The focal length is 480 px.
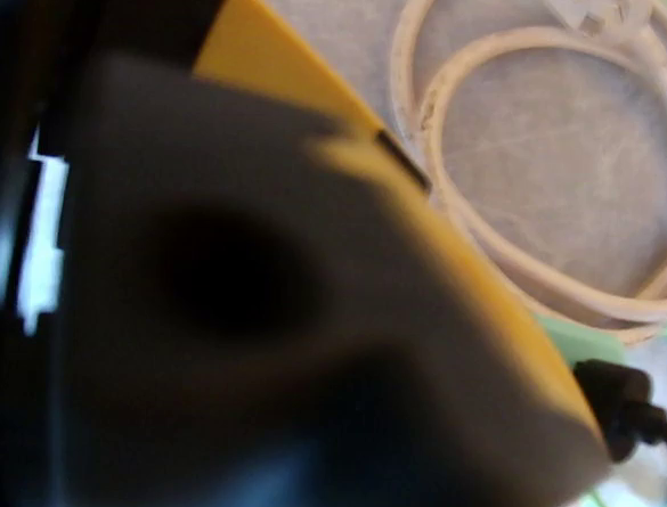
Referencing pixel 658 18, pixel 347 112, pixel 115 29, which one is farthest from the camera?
pixel 658 18

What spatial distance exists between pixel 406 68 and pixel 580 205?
0.07 meters

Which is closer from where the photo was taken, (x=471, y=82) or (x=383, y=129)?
(x=383, y=129)

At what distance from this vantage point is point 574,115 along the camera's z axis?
140 mm

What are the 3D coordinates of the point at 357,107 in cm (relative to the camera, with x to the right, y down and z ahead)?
(0.4, -2.7, 8.6)

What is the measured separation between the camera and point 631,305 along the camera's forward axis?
14.3 centimetres

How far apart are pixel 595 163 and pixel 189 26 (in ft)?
0.44

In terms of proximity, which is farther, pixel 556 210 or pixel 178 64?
pixel 556 210

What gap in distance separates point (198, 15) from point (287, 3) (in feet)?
0.31

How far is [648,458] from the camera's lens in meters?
0.15

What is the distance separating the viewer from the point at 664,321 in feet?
0.47

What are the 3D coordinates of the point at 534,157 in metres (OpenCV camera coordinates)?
(0.064, -0.031, 0.143)

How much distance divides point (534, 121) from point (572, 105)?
0.02 m

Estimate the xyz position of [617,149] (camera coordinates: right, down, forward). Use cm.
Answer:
(9.7, -3.6, 13.9)

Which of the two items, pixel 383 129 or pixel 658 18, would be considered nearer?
pixel 383 129

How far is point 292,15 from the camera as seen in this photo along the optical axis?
145 mm

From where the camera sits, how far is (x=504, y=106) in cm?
14.2

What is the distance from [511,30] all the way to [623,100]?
46mm

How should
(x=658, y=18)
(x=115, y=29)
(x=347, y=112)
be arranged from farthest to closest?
1. (x=658, y=18)
2. (x=347, y=112)
3. (x=115, y=29)

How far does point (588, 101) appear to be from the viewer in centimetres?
13.8

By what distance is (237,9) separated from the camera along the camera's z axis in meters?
0.07

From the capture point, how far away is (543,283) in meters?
0.15

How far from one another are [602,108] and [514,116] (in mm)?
34
